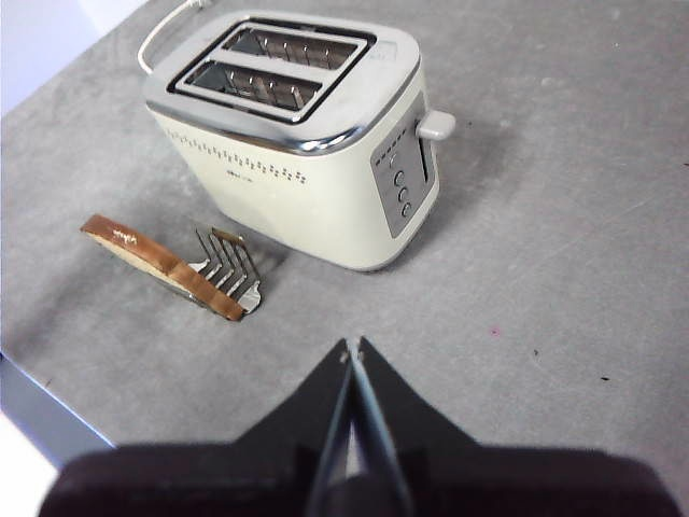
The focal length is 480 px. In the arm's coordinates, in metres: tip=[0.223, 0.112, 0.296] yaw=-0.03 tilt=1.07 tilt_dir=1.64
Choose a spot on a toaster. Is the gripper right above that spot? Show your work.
Toaster: pixel (312, 140)
Where the gripper would land: below the image
Offset right in the image ≈ -0.047 m
Offset up in the image ≈ 0.231 m
Image right, in the arm's axes = (cos(yaw), sin(yaw)) = (cos(-0.03), sin(-0.03)) = (1.000, -0.030)
Image up, in the arm's axes = (-sin(yaw), cos(yaw)) = (0.030, 1.000)
Move = offset right × image right + offset up × image up = -0.047 × (1.000, -0.030) + 0.231 × (0.030, 1.000) = (-0.040, 0.232) m
Goal = tip + move = (0.223, 0.112) + (-0.040, 0.232) = (0.183, 0.344) m
Distance to move = √((-0.040)² + 0.232²) = 0.235 m
Lined up (within 0.02 m)? 0.235 ≥ 0.02, so no
